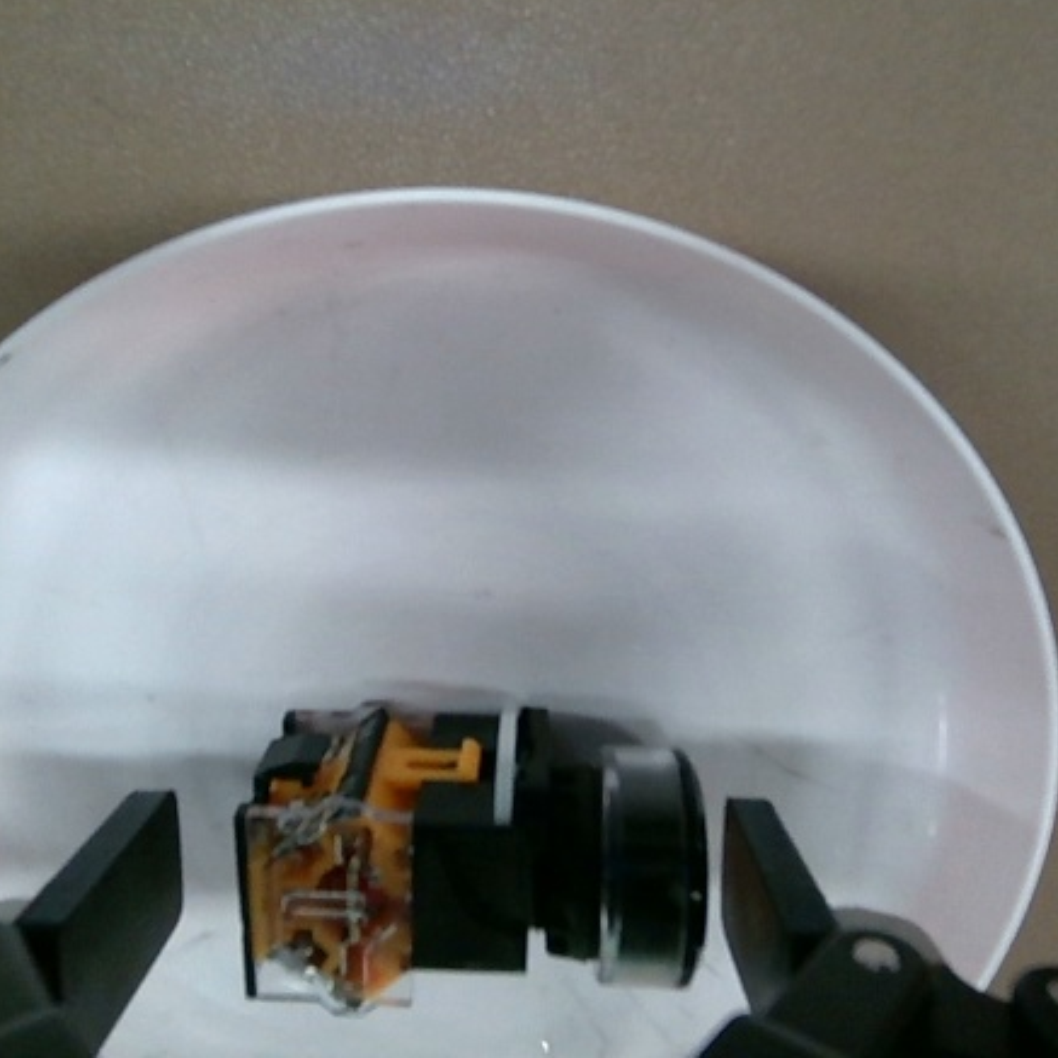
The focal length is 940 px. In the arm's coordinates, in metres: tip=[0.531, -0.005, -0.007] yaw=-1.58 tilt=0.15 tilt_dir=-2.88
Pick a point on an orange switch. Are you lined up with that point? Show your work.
Orange switch: at (470, 853)
Spot straight below the gripper: (460, 822)
Error right in the picture ≈ 0.002 m
Error up in the picture ≈ 0.015 m, ignoring height (the point only appears below the landing spot because of the viewpoint)
Picture right, in the arm's axes = (cos(yaw), sin(yaw)) = (cos(-1.58), sin(-1.58)) = (-0.009, -1.000)
Picture up, in the arm's axes = (-sin(yaw), cos(yaw)) = (1.000, -0.009)
Move = error right × picture right + error up × picture up = 0.002 × (-0.009, -1.000) + 0.015 × (1.000, -0.009) = (0.015, -0.002) m
Goal = tip + move = (0.531, -0.005) + (0.015, -0.002) = (0.546, -0.007) m
Length of the move = √(0.015² + (-0.002)²) = 0.015 m
Lined up (within 0.02 m)? 0.015 < 0.02, so yes
